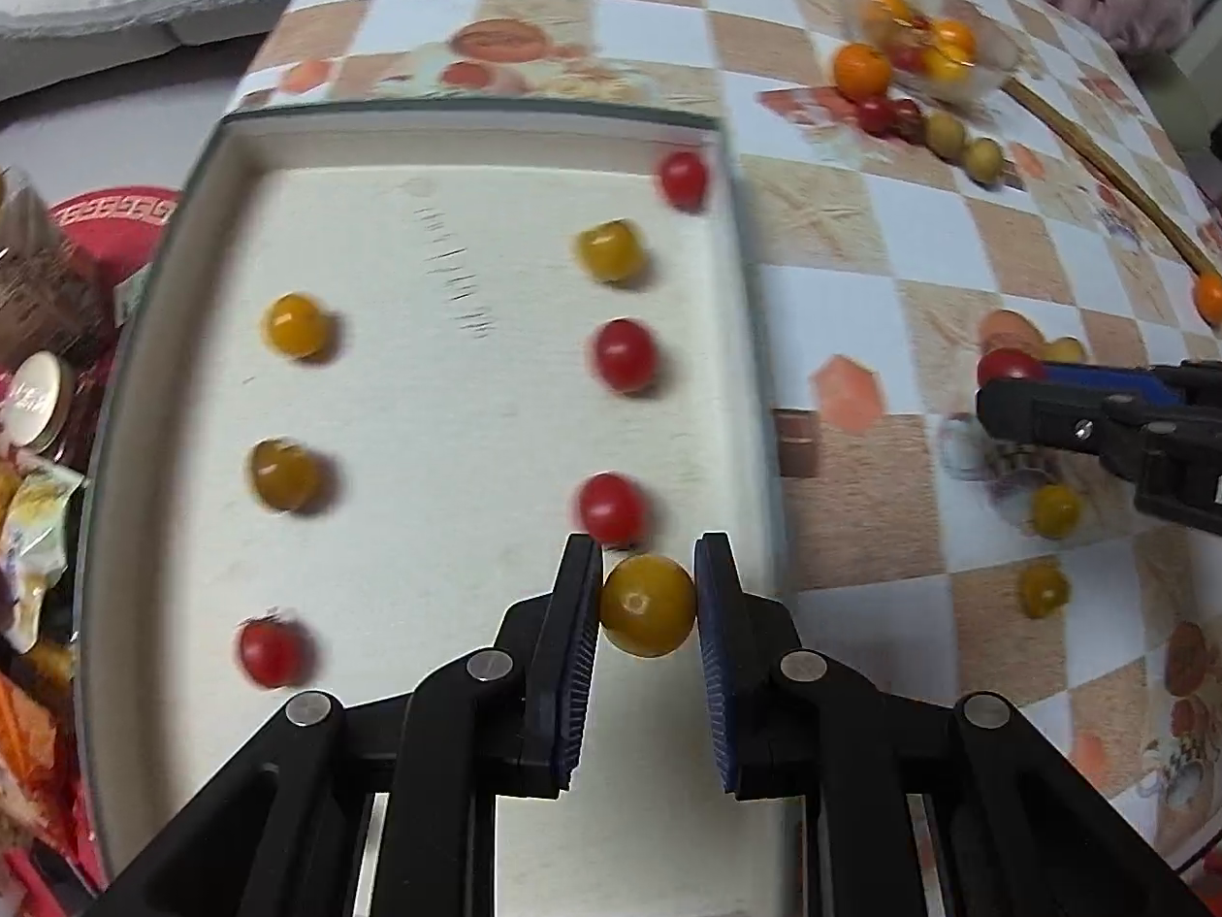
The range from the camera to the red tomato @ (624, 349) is 18 cm.
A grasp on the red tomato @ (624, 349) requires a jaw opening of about 2 cm.
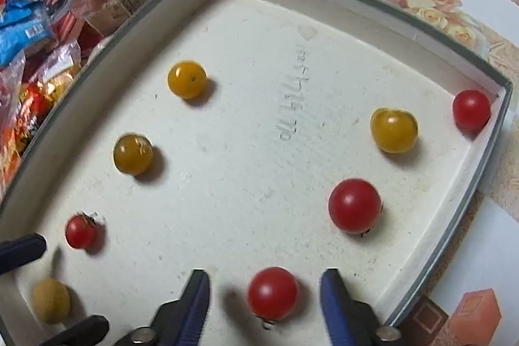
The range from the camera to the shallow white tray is 16 cm.
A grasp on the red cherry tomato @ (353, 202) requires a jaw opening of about 2 cm.
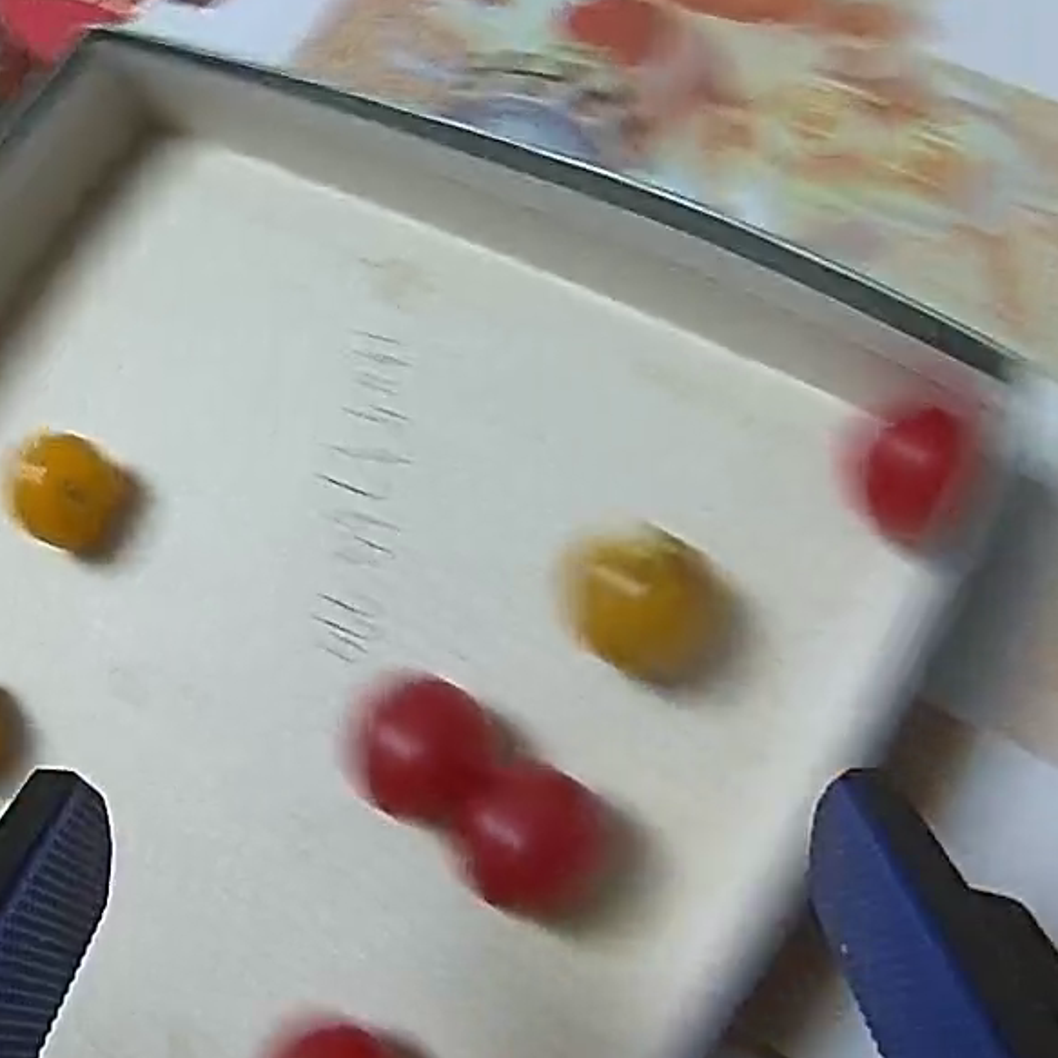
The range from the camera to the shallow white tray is 21 cm.
